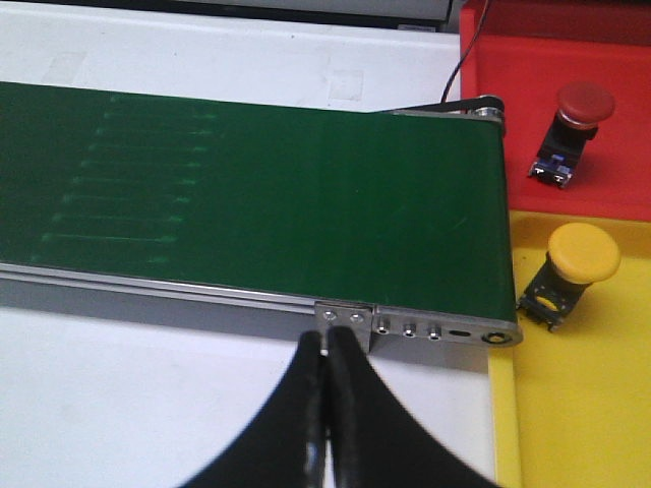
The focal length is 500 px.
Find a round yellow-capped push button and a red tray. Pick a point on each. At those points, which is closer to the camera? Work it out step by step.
Round yellow-capped push button: pixel (584, 253), depth ≈ 28.4 cm
Red tray: pixel (516, 66), depth ≈ 48.3 cm
Comparison: 28.4 < 48.3
Answer: round yellow-capped push button
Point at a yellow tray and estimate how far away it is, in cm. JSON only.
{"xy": [573, 386], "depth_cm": 31.9}
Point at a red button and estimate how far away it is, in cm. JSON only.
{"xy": [586, 102], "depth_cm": 34.6}
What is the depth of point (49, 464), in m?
0.306
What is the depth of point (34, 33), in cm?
53.3
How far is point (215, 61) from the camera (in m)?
0.501
